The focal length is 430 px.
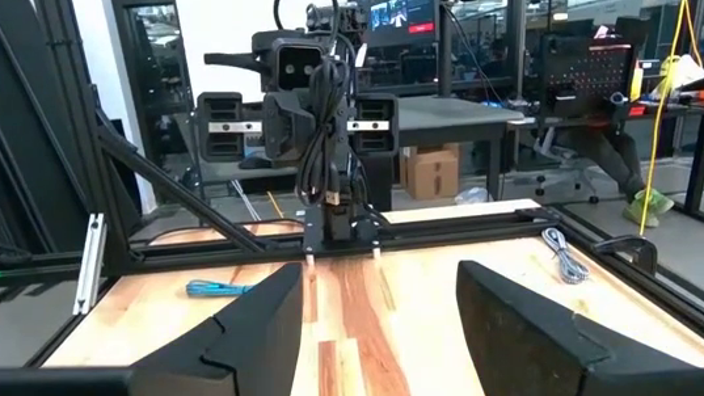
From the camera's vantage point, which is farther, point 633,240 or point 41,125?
point 41,125

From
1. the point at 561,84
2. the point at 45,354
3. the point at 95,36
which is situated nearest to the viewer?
the point at 45,354

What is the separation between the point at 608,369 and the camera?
2.19 inches

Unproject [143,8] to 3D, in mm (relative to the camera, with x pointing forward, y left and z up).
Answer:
(3303, 1647, 1494)

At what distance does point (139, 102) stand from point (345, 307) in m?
3.519

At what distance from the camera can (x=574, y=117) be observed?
2.314 metres

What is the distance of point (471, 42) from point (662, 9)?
5.521 feet

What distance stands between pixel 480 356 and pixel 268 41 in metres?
0.466

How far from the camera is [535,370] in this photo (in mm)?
70

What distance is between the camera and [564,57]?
7.189 ft

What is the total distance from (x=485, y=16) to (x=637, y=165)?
65.08 inches

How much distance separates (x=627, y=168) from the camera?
292.0 cm

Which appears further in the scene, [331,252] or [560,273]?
[331,252]

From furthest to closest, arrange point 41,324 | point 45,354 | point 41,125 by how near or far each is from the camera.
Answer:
point 41,125 → point 41,324 → point 45,354

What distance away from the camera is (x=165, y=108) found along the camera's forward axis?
3488 millimetres

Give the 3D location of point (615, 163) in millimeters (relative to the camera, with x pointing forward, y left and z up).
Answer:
(2911, -1801, 236)

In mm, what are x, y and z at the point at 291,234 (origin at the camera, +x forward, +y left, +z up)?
(748, 107, -64)

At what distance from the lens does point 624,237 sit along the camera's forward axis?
0.615 metres

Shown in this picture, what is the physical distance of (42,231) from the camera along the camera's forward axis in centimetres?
240.6

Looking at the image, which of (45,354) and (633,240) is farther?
(633,240)

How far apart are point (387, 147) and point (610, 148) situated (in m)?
2.993

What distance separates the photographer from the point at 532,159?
3.688m

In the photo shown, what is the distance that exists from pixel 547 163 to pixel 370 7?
2855mm
